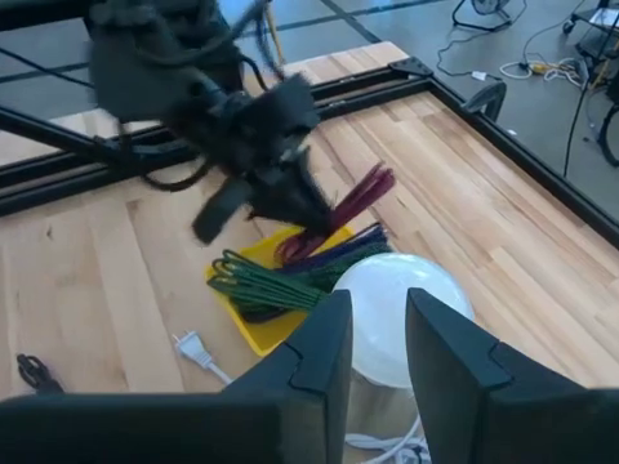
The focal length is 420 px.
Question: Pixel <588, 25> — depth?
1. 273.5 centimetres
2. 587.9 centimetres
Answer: 1

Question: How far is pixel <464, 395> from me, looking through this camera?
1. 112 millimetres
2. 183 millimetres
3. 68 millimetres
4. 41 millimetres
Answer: 3

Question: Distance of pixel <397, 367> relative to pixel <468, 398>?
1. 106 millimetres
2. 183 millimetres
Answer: 2

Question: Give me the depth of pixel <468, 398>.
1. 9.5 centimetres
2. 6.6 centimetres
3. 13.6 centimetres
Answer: 2

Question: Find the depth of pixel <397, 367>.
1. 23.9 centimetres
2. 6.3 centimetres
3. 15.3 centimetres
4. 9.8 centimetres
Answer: 1

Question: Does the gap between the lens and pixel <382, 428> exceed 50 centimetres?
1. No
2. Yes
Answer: 1

